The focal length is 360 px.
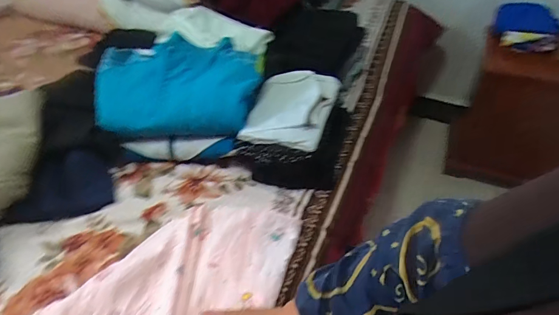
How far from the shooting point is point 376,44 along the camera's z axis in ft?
3.419

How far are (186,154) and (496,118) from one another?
95.8cm

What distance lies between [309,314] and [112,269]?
0.992ft

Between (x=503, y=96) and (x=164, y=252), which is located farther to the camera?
(x=503, y=96)

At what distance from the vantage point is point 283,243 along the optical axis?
0.562m

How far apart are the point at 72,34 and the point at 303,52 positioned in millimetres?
677

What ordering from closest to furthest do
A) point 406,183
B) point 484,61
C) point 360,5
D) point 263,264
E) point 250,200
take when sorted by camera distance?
point 263,264 < point 250,200 < point 484,61 < point 360,5 < point 406,183

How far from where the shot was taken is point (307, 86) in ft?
2.384

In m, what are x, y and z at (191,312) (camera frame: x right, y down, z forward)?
(-0.122, 0.215, 0.496)

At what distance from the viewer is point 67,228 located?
2.003 ft

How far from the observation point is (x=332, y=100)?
67.8 centimetres

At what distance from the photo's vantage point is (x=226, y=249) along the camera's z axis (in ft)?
1.824

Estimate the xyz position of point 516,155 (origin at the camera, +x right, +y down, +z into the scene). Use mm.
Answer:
(777, -5, 1171)

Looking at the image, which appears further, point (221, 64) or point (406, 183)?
point (406, 183)

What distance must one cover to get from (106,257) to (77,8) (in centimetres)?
94.1

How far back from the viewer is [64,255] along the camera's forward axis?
1.886 feet

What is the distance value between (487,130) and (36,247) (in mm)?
1210

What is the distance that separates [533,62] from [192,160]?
1.009 metres

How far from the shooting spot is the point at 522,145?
1.149 metres

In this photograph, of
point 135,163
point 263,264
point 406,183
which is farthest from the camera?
point 406,183

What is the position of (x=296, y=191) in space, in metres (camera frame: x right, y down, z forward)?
(0.031, 0.061, 0.649)

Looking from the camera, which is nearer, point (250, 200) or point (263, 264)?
point (263, 264)

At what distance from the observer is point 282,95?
2.326 ft
